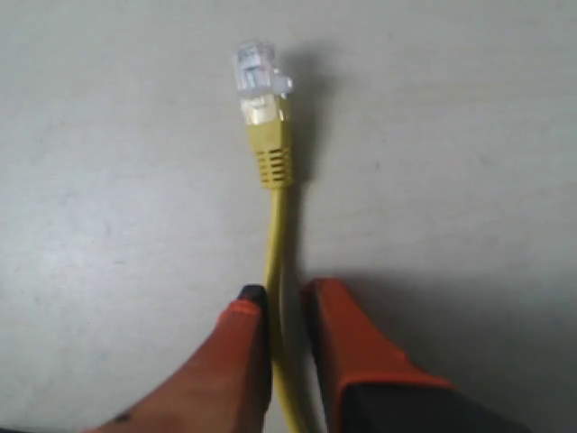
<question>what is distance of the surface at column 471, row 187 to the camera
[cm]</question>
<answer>I'd estimate 11.6 centimetres.</answer>
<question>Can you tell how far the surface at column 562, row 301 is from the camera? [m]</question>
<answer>Depth: 0.109 metres.</answer>
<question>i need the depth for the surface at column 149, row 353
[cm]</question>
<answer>Maybe 14.4 centimetres.</answer>
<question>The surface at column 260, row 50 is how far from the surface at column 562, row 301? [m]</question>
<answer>Straight line: 0.099 metres.</answer>
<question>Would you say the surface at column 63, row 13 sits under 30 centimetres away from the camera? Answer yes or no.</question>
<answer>Yes</answer>
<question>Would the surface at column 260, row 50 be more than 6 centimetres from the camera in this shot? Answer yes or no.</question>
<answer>Yes</answer>
